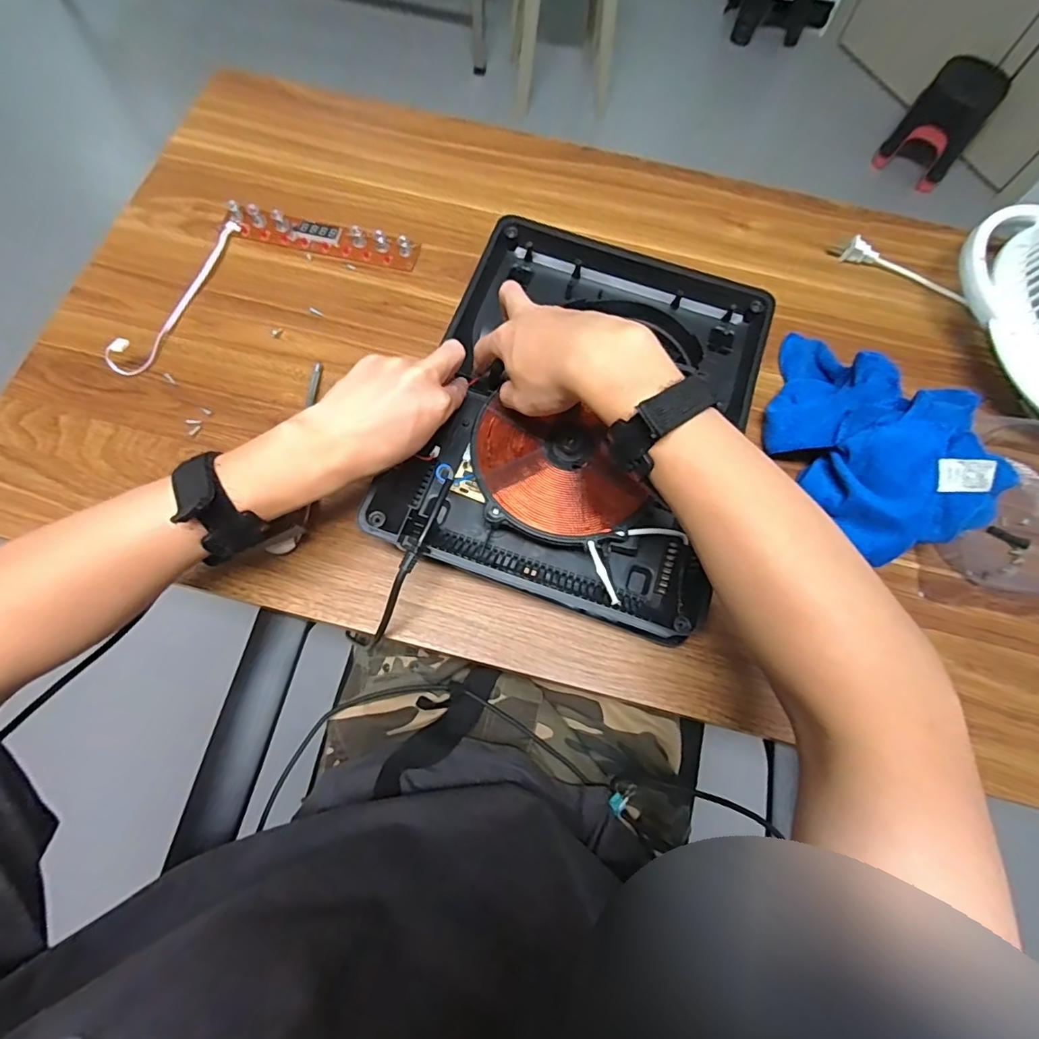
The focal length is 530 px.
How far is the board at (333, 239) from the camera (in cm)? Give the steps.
Edge pixels: (225, 218), (418, 256)
Physical span ≈ 20.5 cm
Apparent span = √((418 - 225)² + (256 - 218)²) = 197 px
Depth = focal length · physical span / apparent span = 530 · 20.5 / 197 = 55.2 cm
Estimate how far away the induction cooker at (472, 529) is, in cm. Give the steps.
Edge pixels: (640, 254), (523, 592)
Physical span ≈ 31.8 cm
Apparent span = √((640 - 523)² + (592 - 254)²) = 358 px
Depth = focal length · physical span / apparent span = 530 · 31.8 / 358 = 47.1 cm
